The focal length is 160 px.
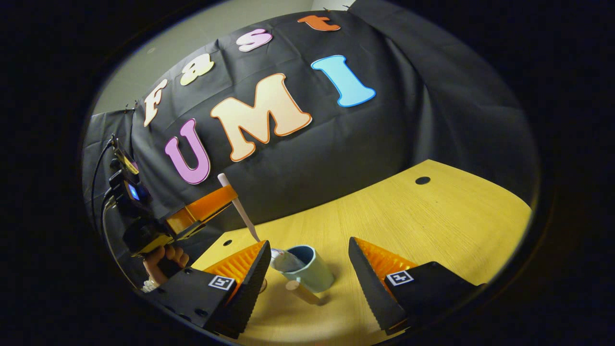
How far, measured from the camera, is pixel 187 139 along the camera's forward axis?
0.508m

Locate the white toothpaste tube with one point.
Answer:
(284, 261)

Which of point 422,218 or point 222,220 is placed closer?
point 422,218

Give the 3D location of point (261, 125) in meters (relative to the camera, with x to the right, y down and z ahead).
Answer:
(-0.167, -0.212, 0.515)

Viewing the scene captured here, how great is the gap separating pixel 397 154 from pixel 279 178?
48.7cm

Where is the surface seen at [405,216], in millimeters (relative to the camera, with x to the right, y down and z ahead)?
(239, 109, 312)

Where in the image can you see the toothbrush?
(238, 207)

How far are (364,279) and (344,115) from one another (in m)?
0.548

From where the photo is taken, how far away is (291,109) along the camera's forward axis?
0.502 m

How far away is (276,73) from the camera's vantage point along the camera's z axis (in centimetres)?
45.8

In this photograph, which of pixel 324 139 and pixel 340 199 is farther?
pixel 340 199

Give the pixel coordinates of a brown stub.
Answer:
(301, 291)

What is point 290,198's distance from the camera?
0.616m

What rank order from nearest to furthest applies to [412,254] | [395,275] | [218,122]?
[395,275] → [412,254] → [218,122]

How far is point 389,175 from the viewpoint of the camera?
1.882 feet

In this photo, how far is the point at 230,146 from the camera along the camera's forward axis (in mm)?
539

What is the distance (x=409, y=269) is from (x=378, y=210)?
36.3 centimetres

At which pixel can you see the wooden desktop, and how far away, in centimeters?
(423,226), 24.9 centimeters

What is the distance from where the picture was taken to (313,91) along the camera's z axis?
0.483 metres

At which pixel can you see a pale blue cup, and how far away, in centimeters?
(310, 271), 19.1 centimeters

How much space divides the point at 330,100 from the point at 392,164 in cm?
37.1

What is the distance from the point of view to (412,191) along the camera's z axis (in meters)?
0.393
